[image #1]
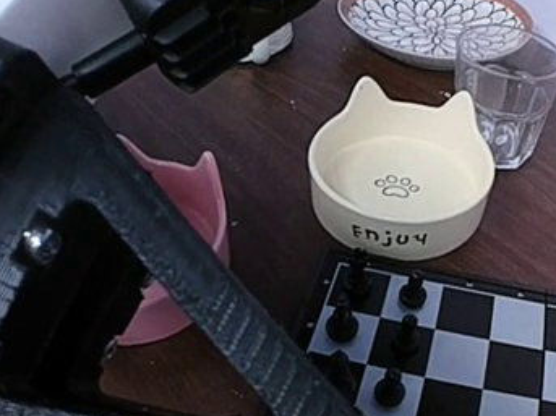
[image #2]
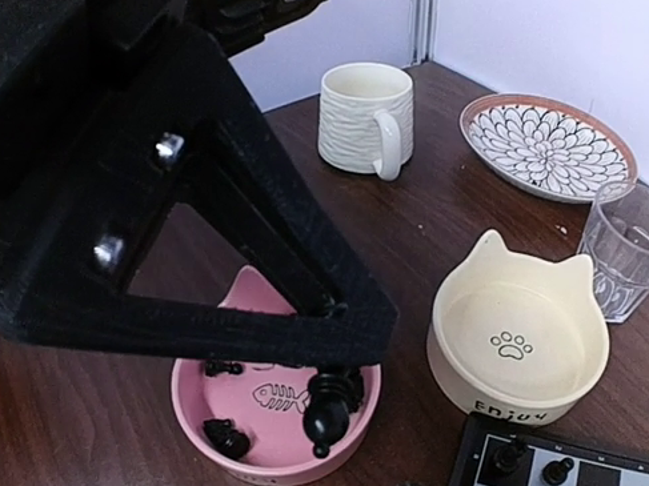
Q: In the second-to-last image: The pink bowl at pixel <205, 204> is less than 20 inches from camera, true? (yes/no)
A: yes
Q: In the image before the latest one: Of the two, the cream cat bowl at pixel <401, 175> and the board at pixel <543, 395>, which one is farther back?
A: cream cat bowl
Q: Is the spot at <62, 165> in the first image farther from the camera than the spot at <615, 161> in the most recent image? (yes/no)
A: no
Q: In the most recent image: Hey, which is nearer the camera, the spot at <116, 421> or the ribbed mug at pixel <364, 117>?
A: spot at <116, 421>
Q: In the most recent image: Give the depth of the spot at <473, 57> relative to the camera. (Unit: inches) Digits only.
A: 25.5
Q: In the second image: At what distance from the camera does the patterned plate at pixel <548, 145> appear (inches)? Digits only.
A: 18.9
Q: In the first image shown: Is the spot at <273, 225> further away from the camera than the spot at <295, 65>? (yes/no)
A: no
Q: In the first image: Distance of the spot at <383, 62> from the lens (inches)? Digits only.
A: 20.9
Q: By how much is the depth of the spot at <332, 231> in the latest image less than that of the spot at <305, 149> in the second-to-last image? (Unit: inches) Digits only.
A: 13.5
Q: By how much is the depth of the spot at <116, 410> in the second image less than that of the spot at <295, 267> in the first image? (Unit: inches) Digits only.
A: 2.8
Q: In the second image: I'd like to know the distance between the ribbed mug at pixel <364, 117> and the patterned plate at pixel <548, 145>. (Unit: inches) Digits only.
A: 9.3
